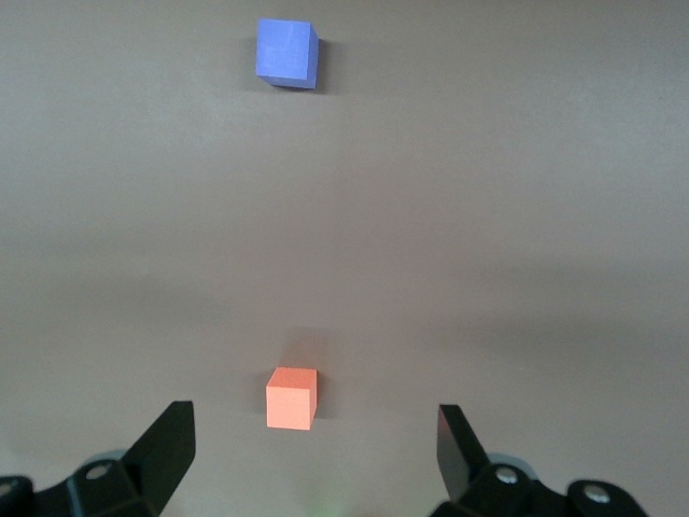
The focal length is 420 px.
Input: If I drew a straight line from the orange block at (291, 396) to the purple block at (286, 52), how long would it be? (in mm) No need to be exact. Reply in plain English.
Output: Going straight from the orange block at (291, 396) to the purple block at (286, 52) covers 434 millimetres.
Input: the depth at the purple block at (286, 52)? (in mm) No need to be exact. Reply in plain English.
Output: The purple block at (286, 52) lies at roughly 469 millimetres from the camera.
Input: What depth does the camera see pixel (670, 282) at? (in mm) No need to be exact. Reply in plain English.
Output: The range from the camera to pixel (670, 282) is 547 millimetres.
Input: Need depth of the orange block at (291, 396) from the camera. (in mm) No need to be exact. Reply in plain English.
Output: Along the camera's viewing axis, the orange block at (291, 396) is 569 millimetres out.
